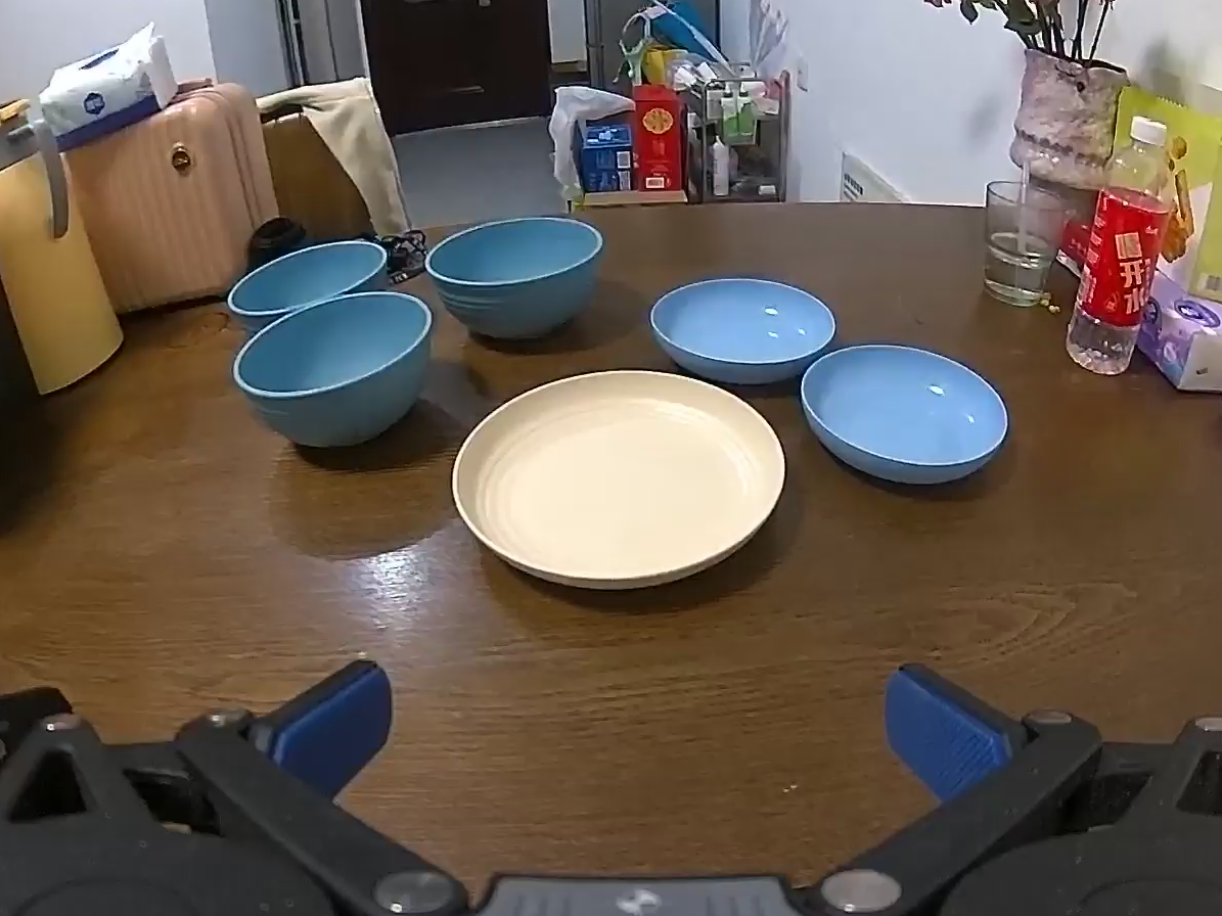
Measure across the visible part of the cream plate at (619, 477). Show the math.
Real span ~ 20.1 cm
Edges: (453, 480), (783, 480)
Apparent span = 783 - 453 = 330 px
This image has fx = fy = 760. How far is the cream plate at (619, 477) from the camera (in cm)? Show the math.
Distance = focal length * real span / apparent span = 760 * 20.1 / 330 = 46.3 cm
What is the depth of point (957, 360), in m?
0.605
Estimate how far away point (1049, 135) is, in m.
0.704
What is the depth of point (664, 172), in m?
2.102
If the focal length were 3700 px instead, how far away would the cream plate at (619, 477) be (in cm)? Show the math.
Distance = focal length * real span / apparent span = 3700 * 20.1 / 330 = 225.4 cm
